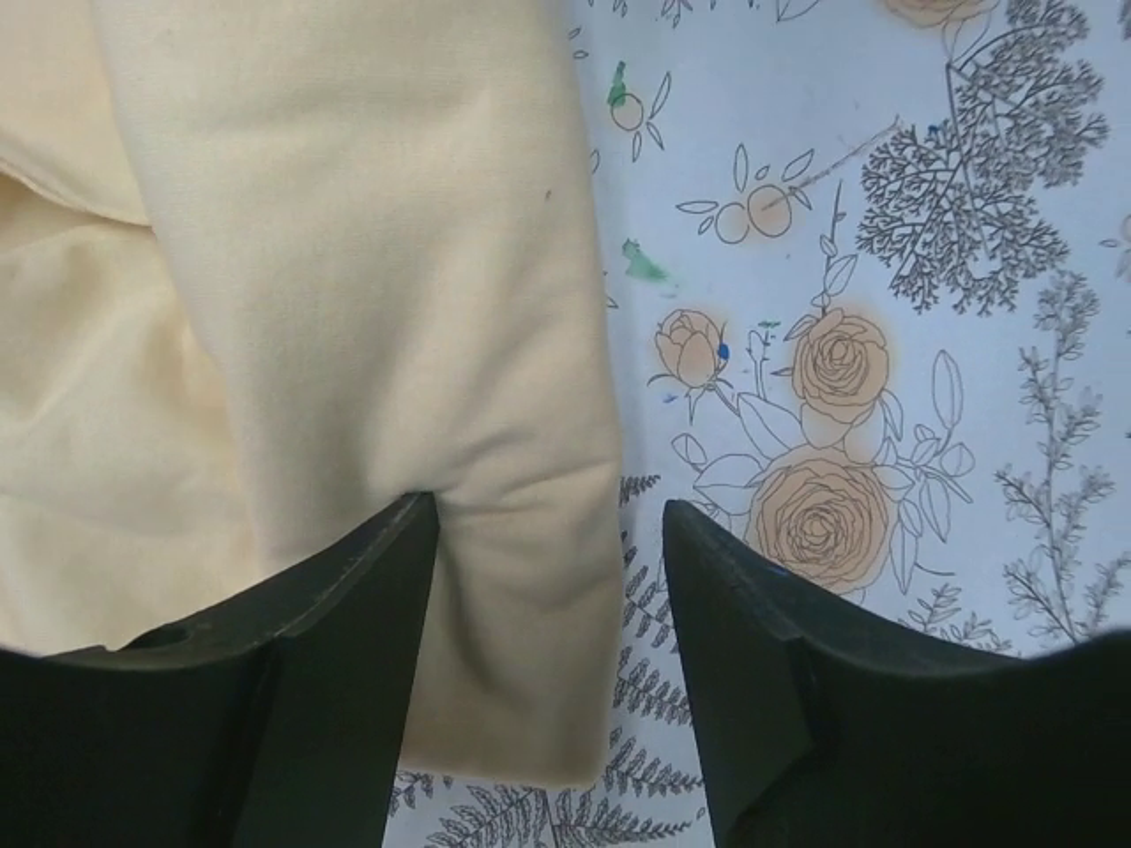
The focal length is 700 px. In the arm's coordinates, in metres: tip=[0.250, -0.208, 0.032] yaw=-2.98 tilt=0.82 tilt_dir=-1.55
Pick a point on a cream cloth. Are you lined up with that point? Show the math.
Cream cloth: pixel (359, 172)
Where the gripper would land if it went straight down: (543, 511)
Offset right in the picture ~ -0.036 m
Offset up in the picture ~ 0.067 m
Picture right, in the arm's axes = (cos(yaw), sin(yaw)) = (cos(-2.98), sin(-2.98)) = (-0.987, -0.161)
Picture up, in the arm's axes = (-sin(yaw), cos(yaw)) = (0.161, -0.987)
Move = offset right * picture right + offset up * picture up = -0.036 * (-0.987, -0.161) + 0.067 * (0.161, -0.987) = (0.046, -0.060) m
New position = tip + move = (0.250, -0.208) + (0.046, -0.060) = (0.296, -0.268) m
Length of the move = sqrt(0.046**2 + (-0.060)**2) = 0.076 m
Lined up (within 0.02 m)? 0.076 >= 0.02, so no
